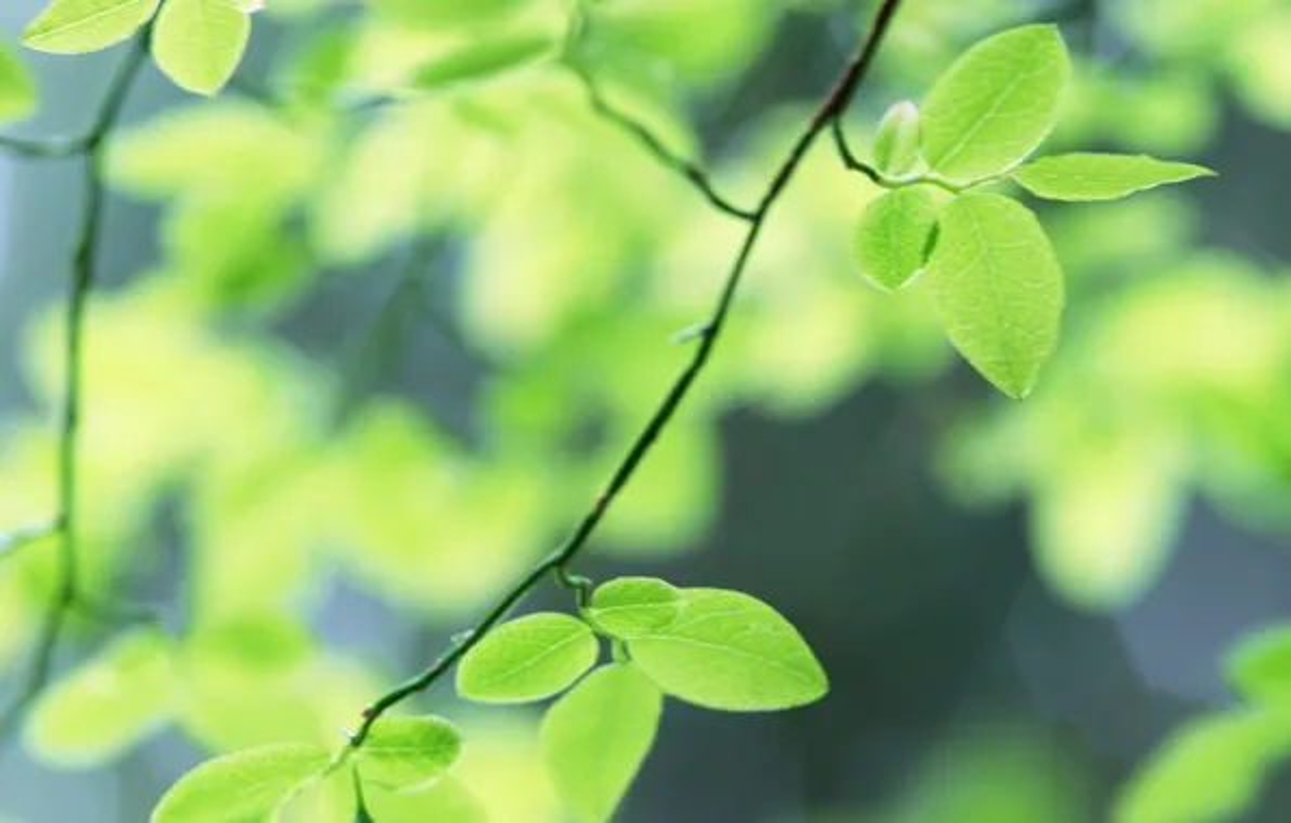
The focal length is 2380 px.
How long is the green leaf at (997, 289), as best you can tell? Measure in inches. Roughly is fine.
Roughly 1 in
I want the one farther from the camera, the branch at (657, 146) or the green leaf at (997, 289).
The branch
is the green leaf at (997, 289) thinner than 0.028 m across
Yes
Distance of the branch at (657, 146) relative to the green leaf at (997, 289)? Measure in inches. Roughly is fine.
Roughly 3 in
